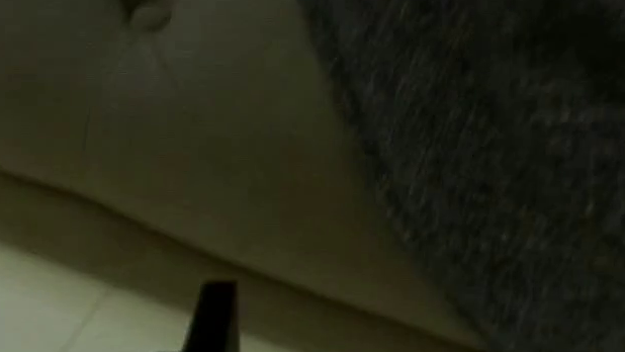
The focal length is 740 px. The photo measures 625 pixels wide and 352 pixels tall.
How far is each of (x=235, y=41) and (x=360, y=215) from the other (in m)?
0.104

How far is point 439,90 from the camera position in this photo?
276 mm

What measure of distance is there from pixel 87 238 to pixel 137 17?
12.6 centimetres

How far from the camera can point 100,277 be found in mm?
439

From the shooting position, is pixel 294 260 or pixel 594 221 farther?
pixel 294 260

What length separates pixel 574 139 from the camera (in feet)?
0.779

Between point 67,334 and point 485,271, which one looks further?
point 67,334

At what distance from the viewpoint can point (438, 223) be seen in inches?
11.30

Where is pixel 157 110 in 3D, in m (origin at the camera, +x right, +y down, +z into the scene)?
(-0.072, -0.030, 0.343)

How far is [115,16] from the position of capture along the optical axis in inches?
14.94

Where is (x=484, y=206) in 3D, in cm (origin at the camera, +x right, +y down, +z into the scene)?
(6.3, 1.2, 27.3)

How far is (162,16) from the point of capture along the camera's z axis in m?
0.393

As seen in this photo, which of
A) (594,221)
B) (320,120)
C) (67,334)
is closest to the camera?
(594,221)

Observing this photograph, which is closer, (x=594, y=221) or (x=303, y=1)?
(x=594, y=221)

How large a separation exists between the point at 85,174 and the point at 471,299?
7.63 inches

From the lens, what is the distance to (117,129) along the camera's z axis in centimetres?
34.6

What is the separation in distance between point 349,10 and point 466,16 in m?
0.055

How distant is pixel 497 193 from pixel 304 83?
0.347 ft

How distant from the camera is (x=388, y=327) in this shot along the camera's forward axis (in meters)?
0.394

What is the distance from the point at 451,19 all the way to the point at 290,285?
0.584 ft

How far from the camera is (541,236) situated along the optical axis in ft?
0.870

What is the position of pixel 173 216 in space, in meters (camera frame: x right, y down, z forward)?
(-0.067, 0.020, 0.357)

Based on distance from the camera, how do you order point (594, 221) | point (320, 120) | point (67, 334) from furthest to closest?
point (67, 334) → point (320, 120) → point (594, 221)
